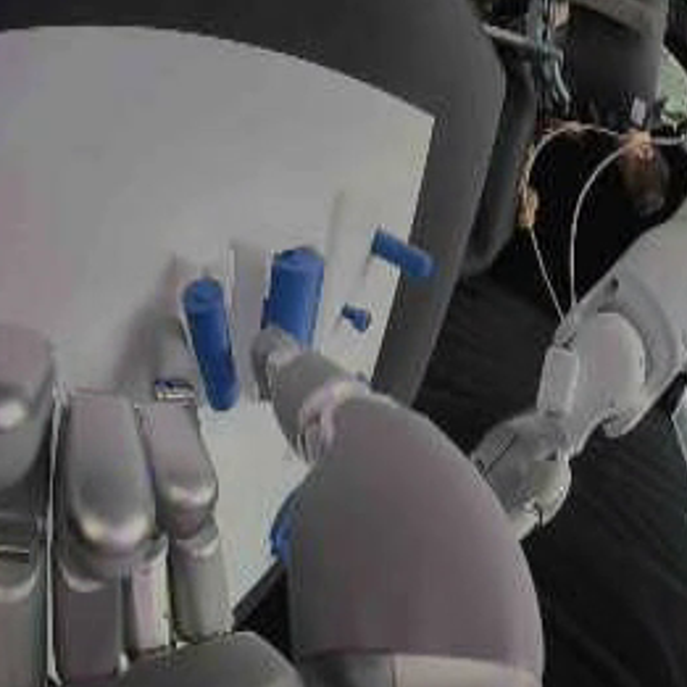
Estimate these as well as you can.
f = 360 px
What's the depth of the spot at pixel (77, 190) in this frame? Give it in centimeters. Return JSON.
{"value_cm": 8.3}
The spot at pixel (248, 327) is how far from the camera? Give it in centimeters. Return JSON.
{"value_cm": 16.3}
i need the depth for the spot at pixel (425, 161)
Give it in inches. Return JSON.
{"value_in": 13.0}
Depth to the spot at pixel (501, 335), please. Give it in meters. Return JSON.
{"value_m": 2.141}
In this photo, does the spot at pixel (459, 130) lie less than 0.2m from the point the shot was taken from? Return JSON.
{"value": false}
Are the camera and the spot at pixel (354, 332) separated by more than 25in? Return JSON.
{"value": false}
